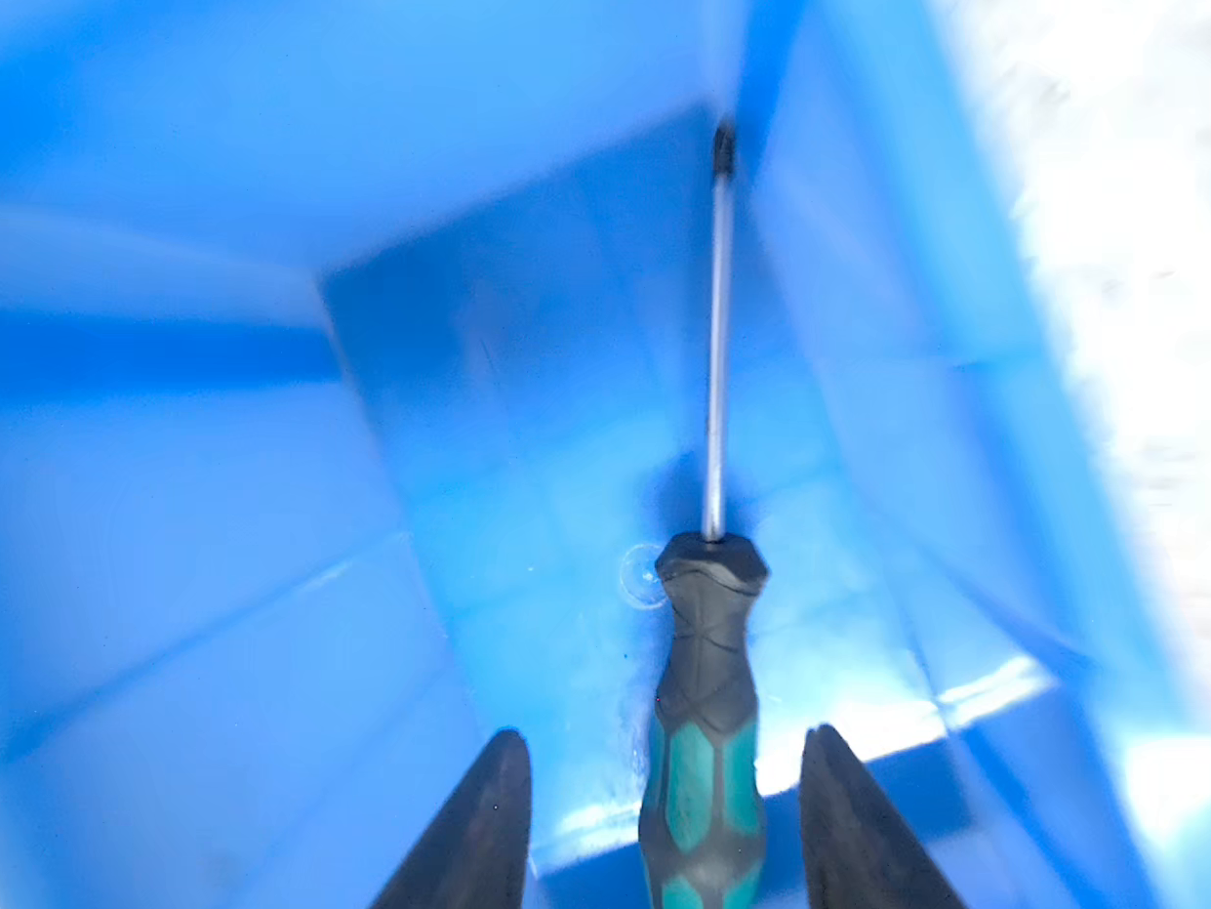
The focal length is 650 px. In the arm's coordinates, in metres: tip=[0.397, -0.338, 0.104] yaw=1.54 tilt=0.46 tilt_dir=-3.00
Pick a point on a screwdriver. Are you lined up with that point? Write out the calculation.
Screwdriver: pixel (706, 815)
Going straight down, the gripper lands at: (692, 584)
Error right in the picture ≈ 0.004 m
Error up in the picture ≈ -0.050 m
Picture right, in the arm's axes = (cos(yaw), sin(yaw)) = (cos(1.54), sin(1.54)) = (0.031, 1.000)
Picture up, in the arm's axes = (-sin(yaw), cos(yaw)) = (-1.000, 0.031)
Move = error right * picture right + error up * picture up = 0.004 * (0.031, 1.000) + (-0.050) * (-1.000, 0.031) = (0.050, 0.002) m
New position = tip + move = (0.397, -0.338) + (0.050, 0.002) = (0.447, -0.336) m
Length of the move = sqrt(0.050^2 + 0.002^2) = 0.050 m
Lined up (within 0.02 m)? 0.050 >= 0.02, so no
